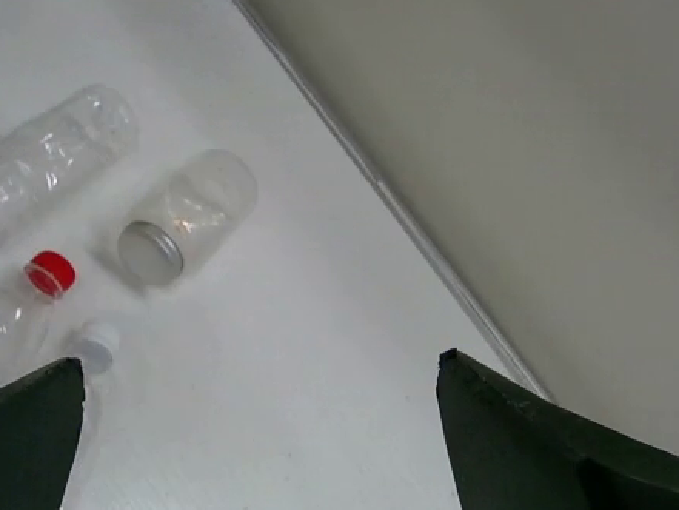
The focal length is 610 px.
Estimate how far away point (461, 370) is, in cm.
13.1
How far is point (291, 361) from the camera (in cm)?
52.6
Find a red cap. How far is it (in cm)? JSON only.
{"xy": [51, 270], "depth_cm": 41.9}
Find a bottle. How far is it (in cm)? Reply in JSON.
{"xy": [23, 173], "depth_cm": 43.1}
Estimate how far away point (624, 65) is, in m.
0.532
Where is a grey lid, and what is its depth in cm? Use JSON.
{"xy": [150, 255], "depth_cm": 46.1}
